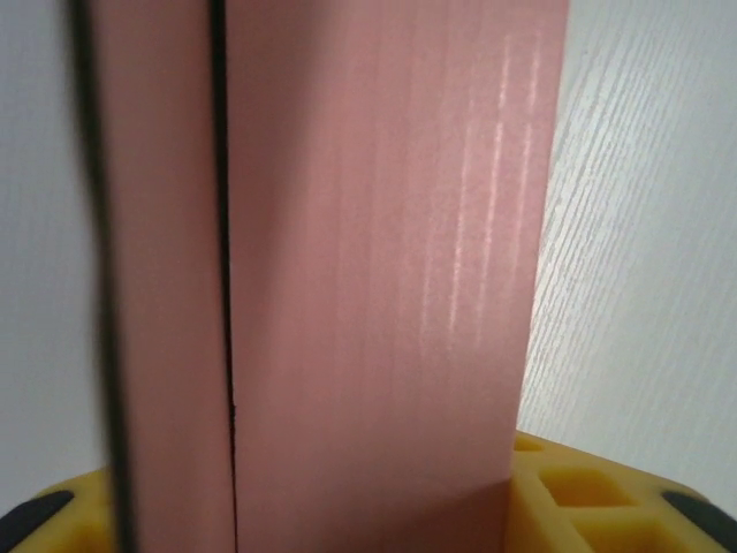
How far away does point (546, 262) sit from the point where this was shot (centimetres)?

15.6 centimetres

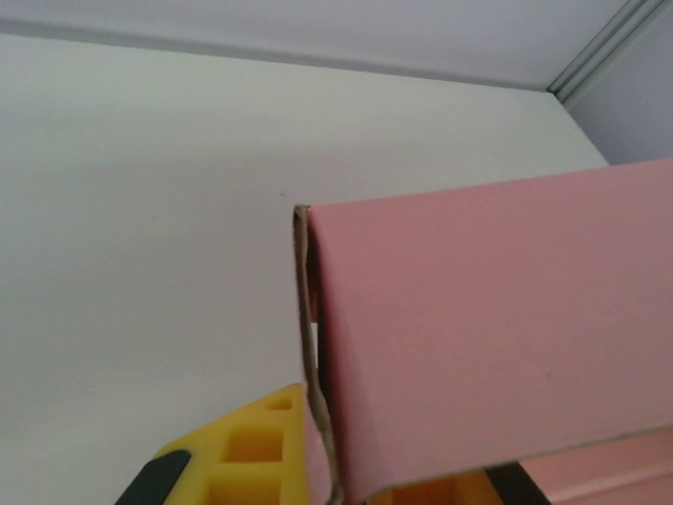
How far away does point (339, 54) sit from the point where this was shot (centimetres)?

48.4 centimetres

